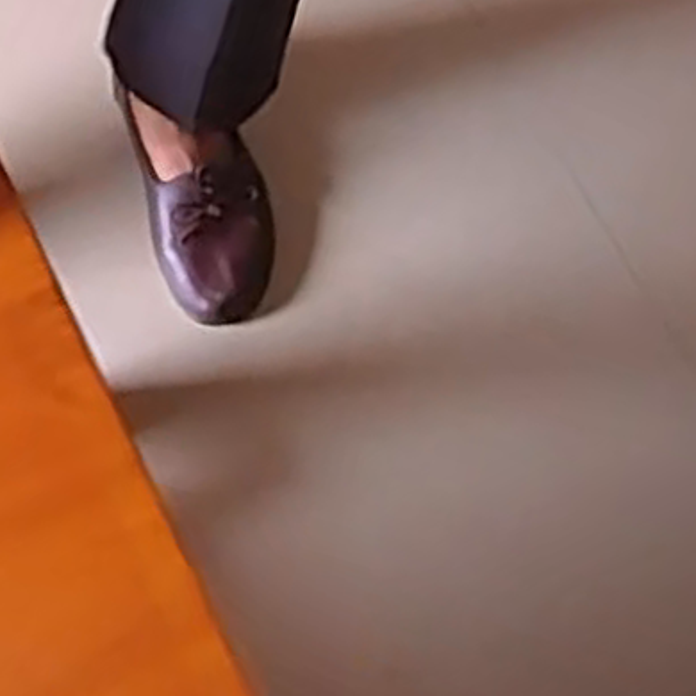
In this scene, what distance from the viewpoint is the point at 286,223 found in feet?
3.38

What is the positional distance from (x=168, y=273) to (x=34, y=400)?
476 millimetres

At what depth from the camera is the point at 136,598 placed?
1.696ft

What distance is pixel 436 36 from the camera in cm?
105.9

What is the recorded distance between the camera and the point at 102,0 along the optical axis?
2.988 ft

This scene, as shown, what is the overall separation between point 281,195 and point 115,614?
1.825ft

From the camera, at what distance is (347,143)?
1.05 m

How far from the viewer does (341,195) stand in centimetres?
105.0

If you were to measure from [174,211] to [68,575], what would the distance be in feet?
1.65

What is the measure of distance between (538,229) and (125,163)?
1.137 feet

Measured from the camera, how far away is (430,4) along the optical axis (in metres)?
1.05

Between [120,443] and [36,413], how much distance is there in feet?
0.12

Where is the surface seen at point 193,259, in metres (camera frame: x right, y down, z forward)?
(-0.116, -0.066, 0.987)

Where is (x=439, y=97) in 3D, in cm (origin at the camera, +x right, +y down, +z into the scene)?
(7.4, -20.3, 107.2)

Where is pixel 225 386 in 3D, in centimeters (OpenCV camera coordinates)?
(-9.5, 2.9, 102.5)

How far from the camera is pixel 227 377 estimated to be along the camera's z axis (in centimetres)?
102.7

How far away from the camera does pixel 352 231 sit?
1056 mm
